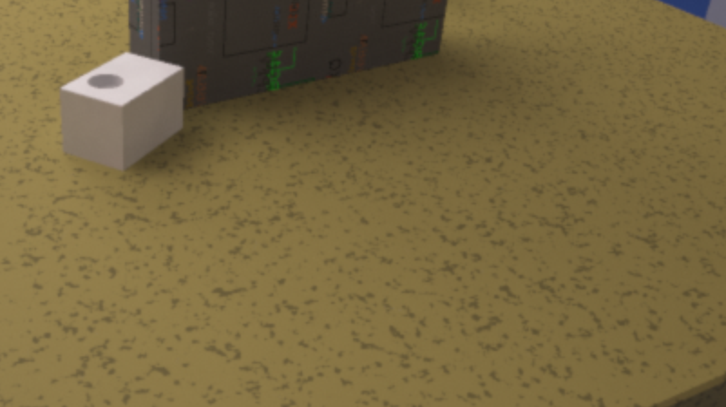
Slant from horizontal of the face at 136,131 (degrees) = 90°
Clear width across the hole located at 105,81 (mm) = 20 mm
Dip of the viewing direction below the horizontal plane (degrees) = 31°
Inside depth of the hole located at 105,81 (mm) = 7 mm
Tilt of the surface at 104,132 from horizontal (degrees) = 90°
